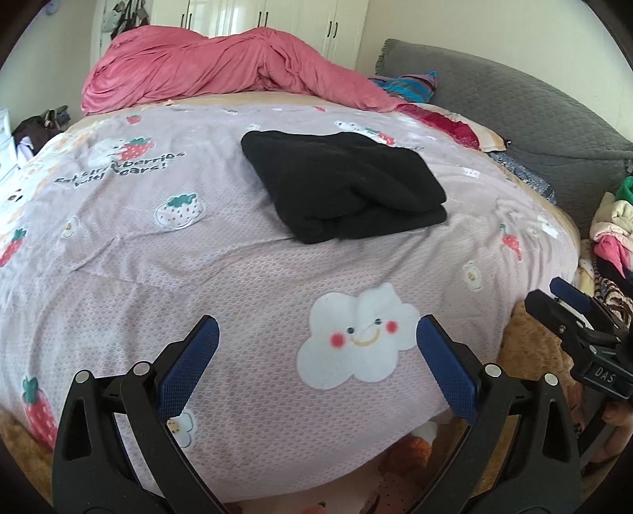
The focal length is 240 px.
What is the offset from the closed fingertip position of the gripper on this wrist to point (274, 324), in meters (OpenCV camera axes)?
(-0.028, 0.014, 0.026)

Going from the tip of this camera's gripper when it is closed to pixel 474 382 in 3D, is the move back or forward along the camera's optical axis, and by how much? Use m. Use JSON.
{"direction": "back", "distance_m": 0.073}

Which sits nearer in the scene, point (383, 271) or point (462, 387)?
point (462, 387)

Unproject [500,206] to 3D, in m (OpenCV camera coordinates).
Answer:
(0.389, -0.097, 0.400)

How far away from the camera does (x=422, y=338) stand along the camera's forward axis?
103 mm

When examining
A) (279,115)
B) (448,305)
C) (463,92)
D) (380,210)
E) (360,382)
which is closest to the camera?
(360,382)

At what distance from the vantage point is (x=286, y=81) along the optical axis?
105.7 centimetres

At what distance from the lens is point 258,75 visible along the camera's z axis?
1.018 metres

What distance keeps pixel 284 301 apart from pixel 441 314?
133 millimetres

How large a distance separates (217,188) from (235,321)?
19.6 cm

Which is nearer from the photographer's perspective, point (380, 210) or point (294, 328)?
point (294, 328)

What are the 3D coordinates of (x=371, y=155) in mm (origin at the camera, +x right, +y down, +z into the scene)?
(59, -102, 240)

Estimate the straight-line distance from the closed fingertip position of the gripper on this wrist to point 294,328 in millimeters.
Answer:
36

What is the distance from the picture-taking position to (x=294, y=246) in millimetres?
214

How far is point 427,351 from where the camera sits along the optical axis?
9.5 centimetres

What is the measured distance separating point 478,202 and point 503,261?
18.0cm

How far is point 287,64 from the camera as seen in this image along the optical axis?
0.997m

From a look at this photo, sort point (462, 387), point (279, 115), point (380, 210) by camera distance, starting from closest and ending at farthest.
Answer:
point (462, 387)
point (380, 210)
point (279, 115)

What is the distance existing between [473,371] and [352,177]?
0.590 feet

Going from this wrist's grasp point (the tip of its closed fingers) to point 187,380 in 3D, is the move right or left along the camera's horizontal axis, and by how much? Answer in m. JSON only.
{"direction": "left", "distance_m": 0.048}

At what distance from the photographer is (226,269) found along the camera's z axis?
0.585ft

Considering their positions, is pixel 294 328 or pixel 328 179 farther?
pixel 328 179

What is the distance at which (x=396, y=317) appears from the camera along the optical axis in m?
0.177

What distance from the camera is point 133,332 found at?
0.124 metres

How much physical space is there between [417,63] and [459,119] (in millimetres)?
857

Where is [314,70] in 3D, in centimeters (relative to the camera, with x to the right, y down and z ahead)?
(-0.8, -93.4, 100.5)

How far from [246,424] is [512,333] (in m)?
0.282
